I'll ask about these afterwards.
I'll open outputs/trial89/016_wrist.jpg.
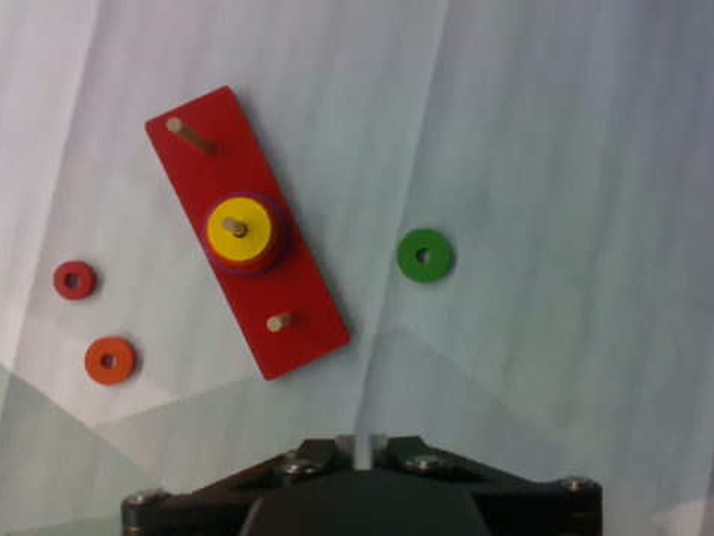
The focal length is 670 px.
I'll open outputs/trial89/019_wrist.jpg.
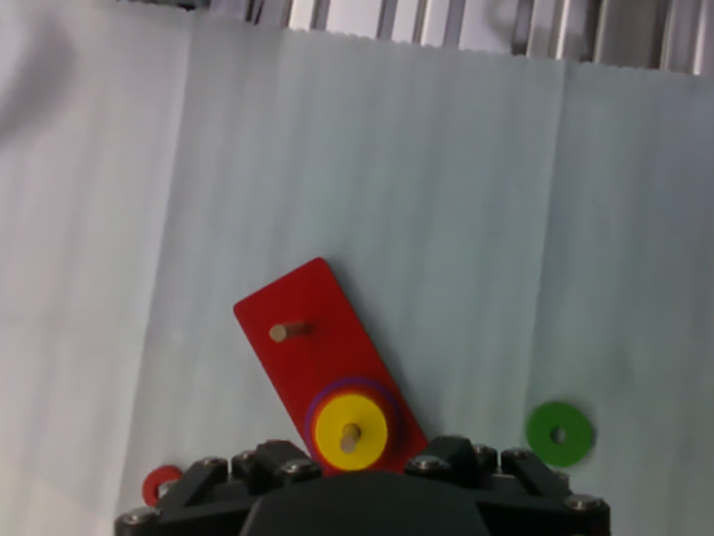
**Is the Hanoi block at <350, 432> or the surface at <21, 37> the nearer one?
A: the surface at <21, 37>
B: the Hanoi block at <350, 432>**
B

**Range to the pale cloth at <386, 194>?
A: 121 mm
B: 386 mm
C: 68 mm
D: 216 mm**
B

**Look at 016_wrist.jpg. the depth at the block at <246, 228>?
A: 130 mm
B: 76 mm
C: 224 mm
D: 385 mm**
D

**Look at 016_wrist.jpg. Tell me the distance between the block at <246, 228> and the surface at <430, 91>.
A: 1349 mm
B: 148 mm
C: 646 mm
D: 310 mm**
B

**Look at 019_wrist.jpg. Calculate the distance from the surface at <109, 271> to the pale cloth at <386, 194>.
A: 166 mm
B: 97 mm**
A

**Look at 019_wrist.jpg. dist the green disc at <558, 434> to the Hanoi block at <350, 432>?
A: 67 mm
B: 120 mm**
B

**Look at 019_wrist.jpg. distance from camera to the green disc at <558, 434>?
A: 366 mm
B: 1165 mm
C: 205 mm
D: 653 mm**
A

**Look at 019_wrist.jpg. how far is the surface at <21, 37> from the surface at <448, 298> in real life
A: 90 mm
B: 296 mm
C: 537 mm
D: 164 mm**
B

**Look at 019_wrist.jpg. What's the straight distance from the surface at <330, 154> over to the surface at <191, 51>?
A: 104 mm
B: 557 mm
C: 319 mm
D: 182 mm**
A

